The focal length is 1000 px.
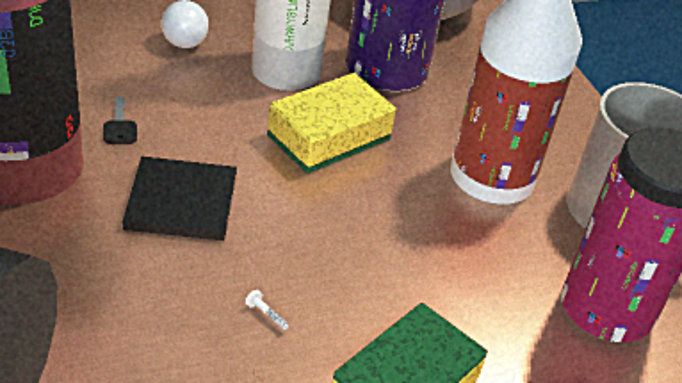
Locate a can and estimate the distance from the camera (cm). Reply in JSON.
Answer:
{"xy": [396, 13], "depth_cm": 79.9}

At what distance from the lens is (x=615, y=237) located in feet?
2.015

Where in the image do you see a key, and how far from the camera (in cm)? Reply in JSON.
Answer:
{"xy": [120, 127], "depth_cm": 77.4}

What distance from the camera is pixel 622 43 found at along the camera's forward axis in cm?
249.2

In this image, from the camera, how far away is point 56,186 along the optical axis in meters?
0.711

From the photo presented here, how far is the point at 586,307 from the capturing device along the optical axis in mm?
657

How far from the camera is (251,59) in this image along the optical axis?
0.867 metres

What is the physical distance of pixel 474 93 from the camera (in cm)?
72.5

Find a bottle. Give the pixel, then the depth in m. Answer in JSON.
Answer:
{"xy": [519, 82], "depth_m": 0.690}

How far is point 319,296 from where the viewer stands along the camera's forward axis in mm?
672
